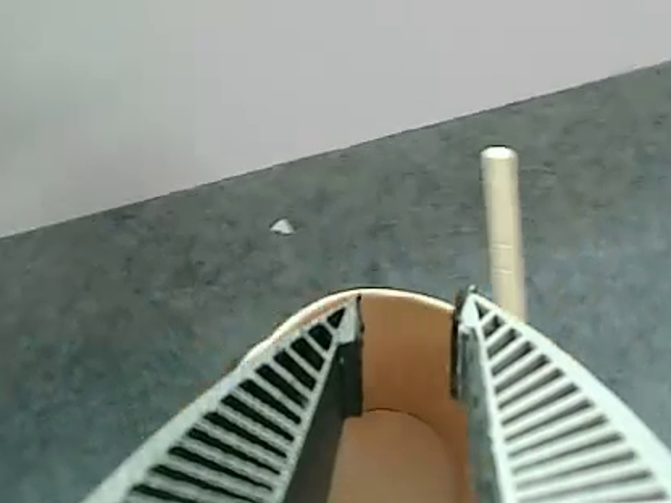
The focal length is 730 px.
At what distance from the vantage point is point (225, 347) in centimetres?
42.8

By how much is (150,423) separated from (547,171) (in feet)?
0.920

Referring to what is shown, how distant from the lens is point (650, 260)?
1.358 ft

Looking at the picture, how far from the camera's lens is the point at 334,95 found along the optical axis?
1.513ft

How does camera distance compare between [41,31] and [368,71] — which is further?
[368,71]

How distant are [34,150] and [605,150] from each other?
1.157 ft

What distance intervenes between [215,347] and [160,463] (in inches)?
13.47

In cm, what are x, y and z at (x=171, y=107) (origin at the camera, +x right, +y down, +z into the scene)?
(-9.7, -8.6, 43.9)

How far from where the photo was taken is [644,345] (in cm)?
38.6

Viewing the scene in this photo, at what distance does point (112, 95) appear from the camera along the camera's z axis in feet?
1.386

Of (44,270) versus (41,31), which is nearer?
(41,31)

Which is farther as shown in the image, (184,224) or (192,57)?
(184,224)

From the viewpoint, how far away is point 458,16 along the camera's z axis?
1.416 ft

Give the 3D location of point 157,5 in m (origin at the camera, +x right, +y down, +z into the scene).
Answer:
(-0.092, -0.128, 0.382)

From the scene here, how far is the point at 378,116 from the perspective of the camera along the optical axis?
19.06 inches

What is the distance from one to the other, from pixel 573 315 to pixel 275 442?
0.336 meters

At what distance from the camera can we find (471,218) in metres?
0.451

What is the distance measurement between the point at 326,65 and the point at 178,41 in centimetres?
8.8

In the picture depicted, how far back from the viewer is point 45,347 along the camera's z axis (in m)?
0.447

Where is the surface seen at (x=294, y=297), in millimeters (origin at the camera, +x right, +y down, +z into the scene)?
(-24, 27, 440)

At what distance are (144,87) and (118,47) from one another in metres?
0.031
